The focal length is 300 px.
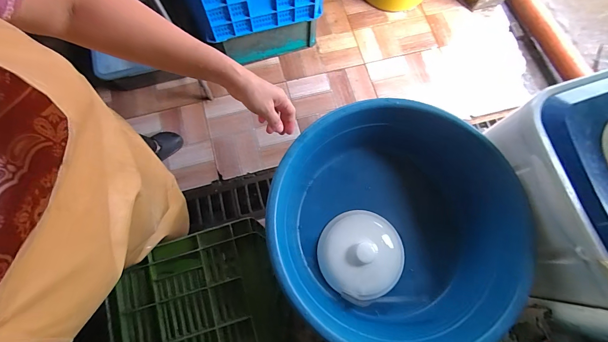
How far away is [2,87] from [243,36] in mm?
1161

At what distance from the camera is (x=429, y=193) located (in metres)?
0.705

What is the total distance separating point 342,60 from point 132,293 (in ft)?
4.046

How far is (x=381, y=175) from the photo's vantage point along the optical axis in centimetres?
74.6

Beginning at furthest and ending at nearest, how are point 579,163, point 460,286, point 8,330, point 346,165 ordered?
point 346,165 → point 460,286 → point 579,163 → point 8,330

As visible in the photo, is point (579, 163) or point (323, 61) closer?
point (579, 163)

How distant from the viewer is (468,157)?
0.638 meters

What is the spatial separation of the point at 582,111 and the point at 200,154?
120.9 centimetres

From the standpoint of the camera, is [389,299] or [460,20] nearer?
[389,299]

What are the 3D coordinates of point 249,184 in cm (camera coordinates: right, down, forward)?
(-23.3, 5.9, 128.4)

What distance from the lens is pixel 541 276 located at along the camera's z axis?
609mm

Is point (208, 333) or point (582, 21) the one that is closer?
point (208, 333)

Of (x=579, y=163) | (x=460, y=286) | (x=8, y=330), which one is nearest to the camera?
(x=8, y=330)

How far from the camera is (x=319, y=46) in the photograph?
1.433 meters

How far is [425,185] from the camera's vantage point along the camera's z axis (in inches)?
27.94

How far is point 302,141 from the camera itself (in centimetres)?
60.8

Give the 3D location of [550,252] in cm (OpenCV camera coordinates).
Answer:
(47.4, 15.7, 57.8)

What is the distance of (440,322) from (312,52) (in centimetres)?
121.4

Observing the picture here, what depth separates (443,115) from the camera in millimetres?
629

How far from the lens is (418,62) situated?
1.384 m

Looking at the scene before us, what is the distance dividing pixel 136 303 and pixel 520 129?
82.2 centimetres

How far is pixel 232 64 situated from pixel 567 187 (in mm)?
583

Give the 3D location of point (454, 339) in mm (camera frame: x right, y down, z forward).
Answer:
(268, 299, 534)
